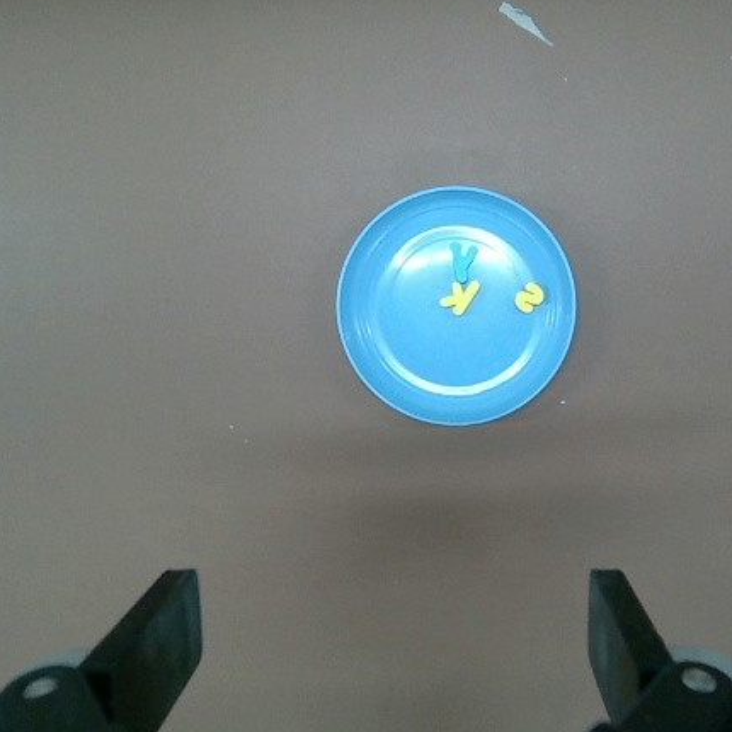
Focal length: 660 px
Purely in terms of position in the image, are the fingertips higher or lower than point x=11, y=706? Higher.
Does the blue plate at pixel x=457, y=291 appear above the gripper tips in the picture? Yes.
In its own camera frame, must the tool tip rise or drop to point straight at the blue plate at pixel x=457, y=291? Up.
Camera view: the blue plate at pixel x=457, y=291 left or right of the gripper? Right.
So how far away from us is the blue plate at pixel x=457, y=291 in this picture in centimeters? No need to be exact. 55 centimeters.
